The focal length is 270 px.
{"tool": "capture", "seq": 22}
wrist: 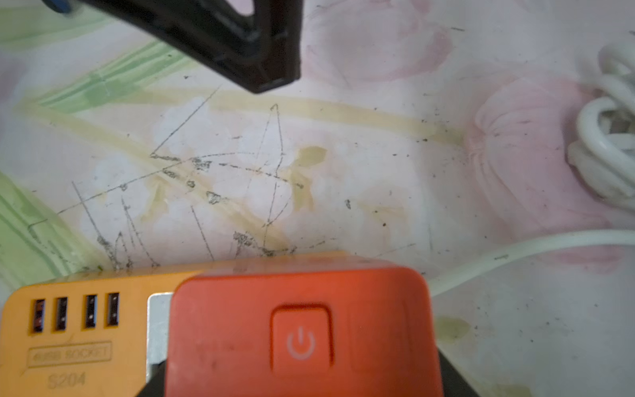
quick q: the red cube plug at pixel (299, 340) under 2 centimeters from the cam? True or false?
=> false
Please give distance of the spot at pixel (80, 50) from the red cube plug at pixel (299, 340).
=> The distance of the spot at pixel (80, 50) from the red cube plug at pixel (299, 340) is about 20.8 centimeters.
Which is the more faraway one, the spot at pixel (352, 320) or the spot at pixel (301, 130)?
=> When the spot at pixel (352, 320) and the spot at pixel (301, 130) are compared by camera distance, the farther is the spot at pixel (301, 130).
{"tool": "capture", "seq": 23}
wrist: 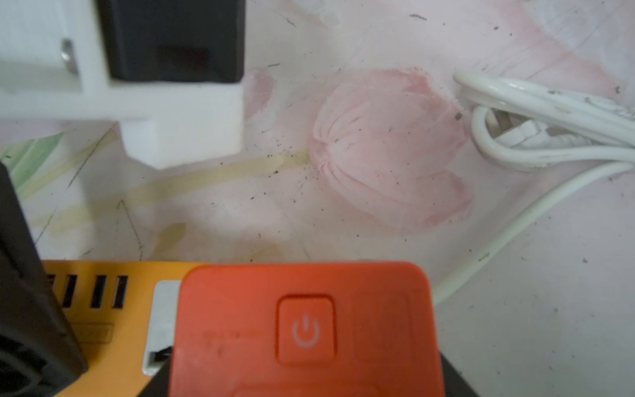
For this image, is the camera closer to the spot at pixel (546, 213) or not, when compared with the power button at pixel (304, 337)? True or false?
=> false
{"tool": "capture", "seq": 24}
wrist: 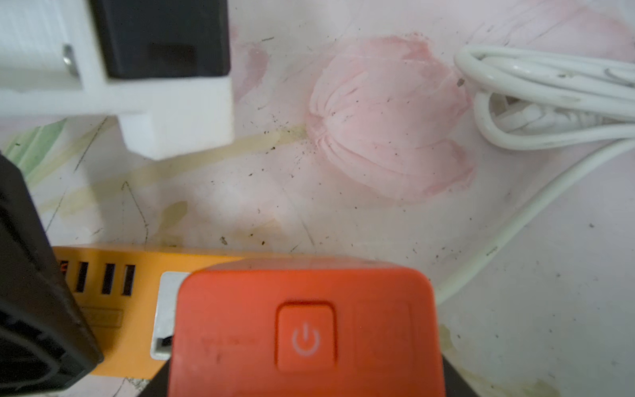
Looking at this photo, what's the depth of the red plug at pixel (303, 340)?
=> The camera's distance to the red plug at pixel (303, 340) comes out to 5.8 centimeters.
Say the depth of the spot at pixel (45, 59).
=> The distance from the camera to the spot at pixel (45, 59) is 5.5 centimeters.
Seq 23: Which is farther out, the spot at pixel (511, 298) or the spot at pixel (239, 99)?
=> Depth comparison of the spot at pixel (511, 298) and the spot at pixel (239, 99): the farther is the spot at pixel (511, 298).
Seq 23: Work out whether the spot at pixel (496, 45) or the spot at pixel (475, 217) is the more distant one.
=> Of the spot at pixel (496, 45) and the spot at pixel (475, 217), the one sitting further away is the spot at pixel (496, 45).
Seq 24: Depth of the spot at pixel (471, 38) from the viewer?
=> The camera sees the spot at pixel (471, 38) at a depth of 18.4 centimeters.
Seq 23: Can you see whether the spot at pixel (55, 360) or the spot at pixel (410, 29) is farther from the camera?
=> Seen from the camera, of the spot at pixel (55, 360) and the spot at pixel (410, 29) the further one is the spot at pixel (410, 29).
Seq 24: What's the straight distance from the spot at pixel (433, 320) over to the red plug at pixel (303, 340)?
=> The spot at pixel (433, 320) and the red plug at pixel (303, 340) sit about 2.9 centimeters from each other.
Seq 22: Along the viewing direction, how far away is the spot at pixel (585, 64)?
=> The spot at pixel (585, 64) is at a depth of 18.0 centimeters.
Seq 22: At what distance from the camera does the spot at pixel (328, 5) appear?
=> Seen from the camera, the spot at pixel (328, 5) lies at a depth of 17.0 centimeters.
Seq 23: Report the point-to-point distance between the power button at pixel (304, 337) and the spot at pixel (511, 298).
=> The estimated distance from the spot at pixel (511, 298) to the power button at pixel (304, 337) is 15.4 centimeters.
